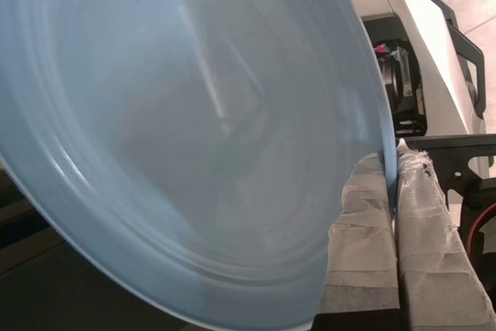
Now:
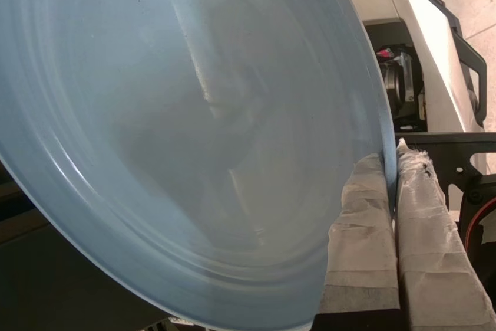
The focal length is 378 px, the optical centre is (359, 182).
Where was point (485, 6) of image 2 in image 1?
out of view
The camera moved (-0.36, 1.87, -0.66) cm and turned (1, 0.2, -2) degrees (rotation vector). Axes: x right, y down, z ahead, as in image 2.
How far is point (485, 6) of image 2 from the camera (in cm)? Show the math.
Match in image 1: out of view, so can't triangulate
Depth by eye ≈ 94.7 cm
